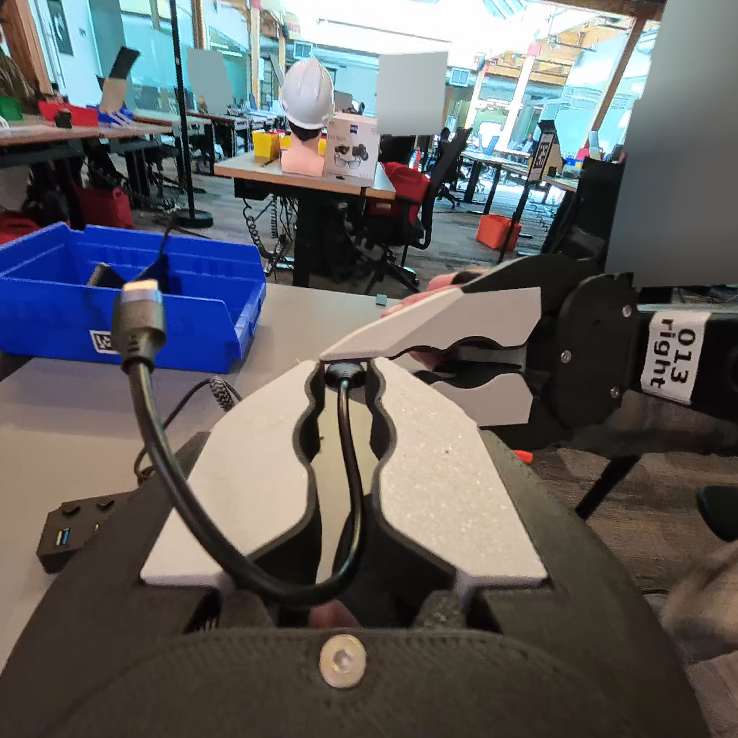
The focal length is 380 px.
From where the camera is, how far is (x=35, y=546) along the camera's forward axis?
255 mm

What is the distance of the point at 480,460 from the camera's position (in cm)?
8.5

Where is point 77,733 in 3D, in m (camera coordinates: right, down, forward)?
(-0.033, 0.041, 0.038)

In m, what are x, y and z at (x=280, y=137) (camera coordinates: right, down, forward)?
(-0.471, -1.194, 2.061)

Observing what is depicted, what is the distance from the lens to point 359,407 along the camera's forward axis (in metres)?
0.45

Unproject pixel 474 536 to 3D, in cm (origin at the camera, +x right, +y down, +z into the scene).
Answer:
(1.8, 3.0, 6.8)

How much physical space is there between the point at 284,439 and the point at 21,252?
23.13 inches

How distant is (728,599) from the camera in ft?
0.77

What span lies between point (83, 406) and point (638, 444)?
0.52 metres

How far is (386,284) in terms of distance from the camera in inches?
118.29

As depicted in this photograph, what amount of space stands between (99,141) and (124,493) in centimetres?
349.3

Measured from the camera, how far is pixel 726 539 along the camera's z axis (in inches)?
14.62

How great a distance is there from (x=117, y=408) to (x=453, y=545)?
0.43 meters

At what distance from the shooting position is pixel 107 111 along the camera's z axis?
290.4 cm

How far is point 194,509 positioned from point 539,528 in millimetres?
63

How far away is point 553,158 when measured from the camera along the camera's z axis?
3.82 meters

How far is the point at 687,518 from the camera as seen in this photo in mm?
1439
